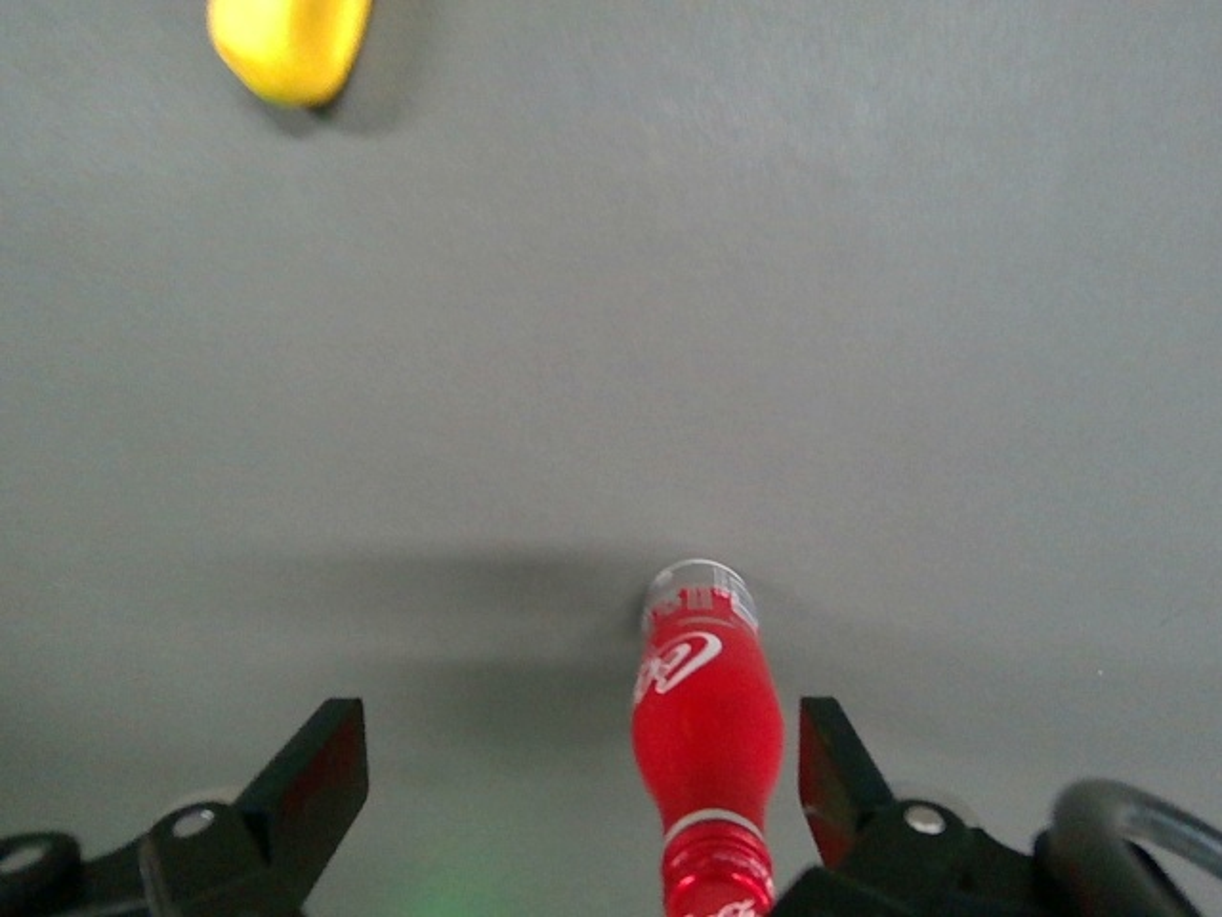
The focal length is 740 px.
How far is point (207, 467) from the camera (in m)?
0.351
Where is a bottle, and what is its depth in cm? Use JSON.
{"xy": [707, 715], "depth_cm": 22.6}
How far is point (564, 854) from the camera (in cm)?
38.5
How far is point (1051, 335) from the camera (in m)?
0.323
